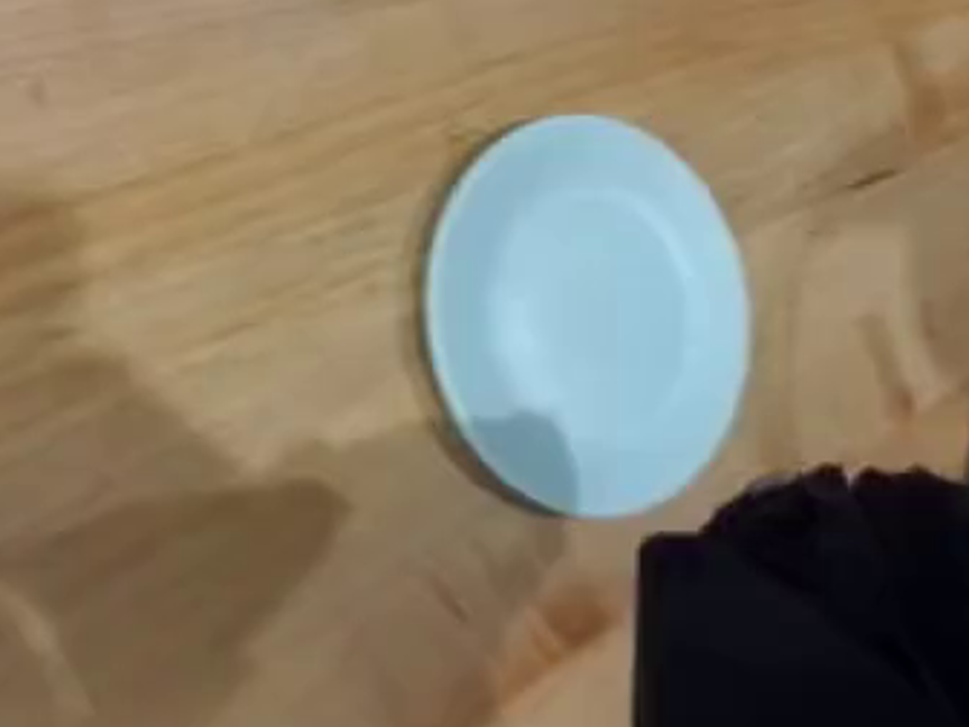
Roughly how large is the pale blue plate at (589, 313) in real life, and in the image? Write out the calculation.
Physical size: about 11.3 cm
Edges: (586, 116), (586, 514)
Size in pixels = 514 - 116 = 398 px
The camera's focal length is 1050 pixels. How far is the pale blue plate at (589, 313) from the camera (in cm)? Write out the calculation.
Depth = focal length * physical size / size in pixels = 1050 * 11.3 / 398 = 29.8 cm
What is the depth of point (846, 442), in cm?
37.8
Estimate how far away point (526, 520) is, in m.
0.292
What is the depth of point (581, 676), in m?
0.302
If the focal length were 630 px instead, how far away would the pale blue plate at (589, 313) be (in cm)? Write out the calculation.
Depth = focal length * physical size / size in pixels = 630 * 11.3 / 398 = 17.9 cm
